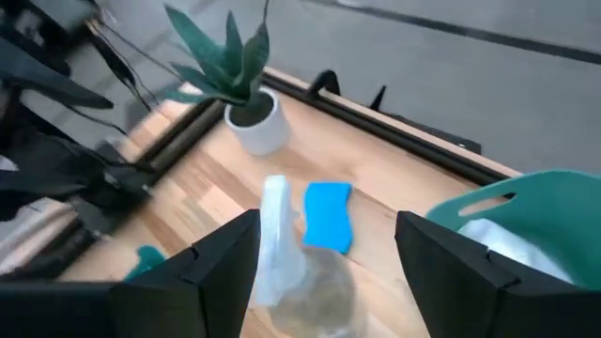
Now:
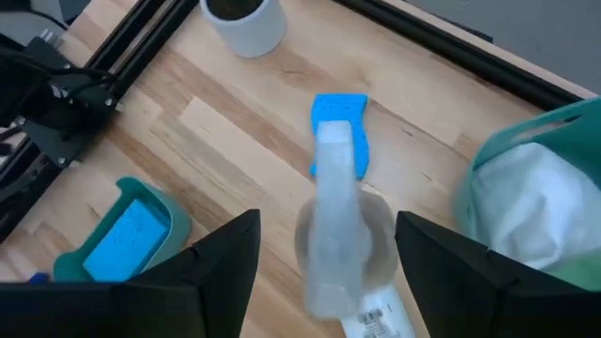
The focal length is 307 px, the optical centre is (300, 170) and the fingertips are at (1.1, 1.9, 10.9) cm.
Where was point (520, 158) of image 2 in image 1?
[474, 231]
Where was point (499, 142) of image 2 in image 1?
[447, 213]
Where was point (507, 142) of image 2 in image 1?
[456, 215]
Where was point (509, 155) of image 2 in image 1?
[464, 229]
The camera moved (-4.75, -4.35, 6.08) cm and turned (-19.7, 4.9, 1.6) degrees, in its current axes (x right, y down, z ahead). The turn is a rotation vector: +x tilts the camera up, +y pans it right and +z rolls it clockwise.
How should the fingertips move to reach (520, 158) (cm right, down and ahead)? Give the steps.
Same point in image 1: (474, 231)
Lens distortion: small
Corrected for the turn = (474, 231) rotated by (19.7, -4.9, -1.6) degrees = (440, 120)
Disparity in x = 440 - 520 = -80 px
Pixels from centre = 440 - 300 = 140 px
Depth = (focal length × move right - pixels from centre × move ahead) / disparity = (307 × (-4.75) - 140 × 6.08) / (-80) = (-1458.25 - 851.2) / (-80) = -2309.45 / (-80) = 28.9 cm
Right of the camera ≈ 21.0 cm
Down from the camera ≈ -1.2 cm
From the fingertips = (right, down, depth) - fingertips = (21.0, -1.2, 28.9) - (1.1, 1.9, 10.9) = (19.9, -3.1, 18.0) cm
Between the fingers? no
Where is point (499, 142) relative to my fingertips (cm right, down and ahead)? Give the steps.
Same point in image 1: (447, 213)
Lens distortion: small
Corrected for the turn = (447, 213) rotated by (19.7, -4.9, -1.6) degrees = (417, 103)
Disparity in x = 417 - 499 = -82 px
Pixels from centre = 417 - 300 = 117 px
Depth = (focal length × move right - pixels from centre × move ahead) / disparity = (307 × (-4.75) - 117 × 6.08) / (-82) = (-1458.25 - 711.36) / (-82) = -2169.61 / (-82) = 26.5 cm
Right of the camera ≈ 17.4 cm
Down from the camera ≈ -2.5 cm
From the fingertips = (right, down, depth) - fingertips = (17.4, -2.5, 26.5) - (1.1, 1.9, 10.9) = (16.3, -4.4, 15.6) cm
Between the fingers? no
